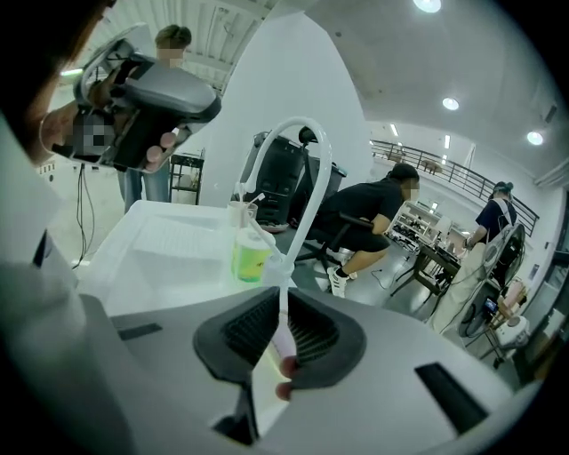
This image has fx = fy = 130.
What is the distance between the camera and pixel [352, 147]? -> 2.387 metres
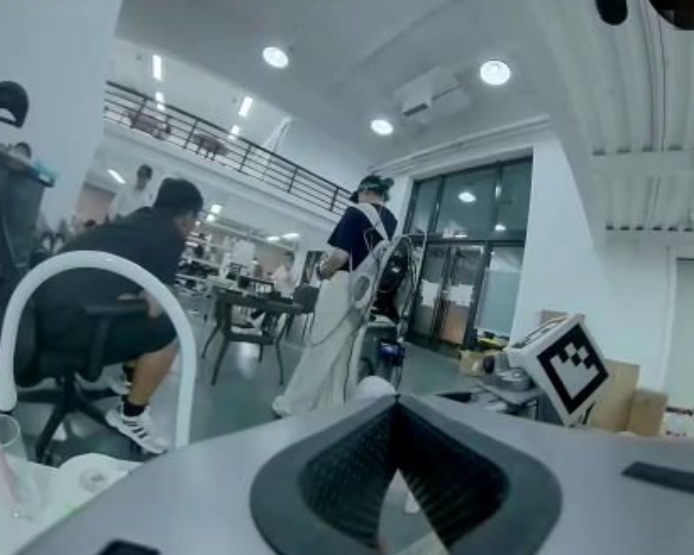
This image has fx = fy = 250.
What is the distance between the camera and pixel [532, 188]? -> 3.664 metres
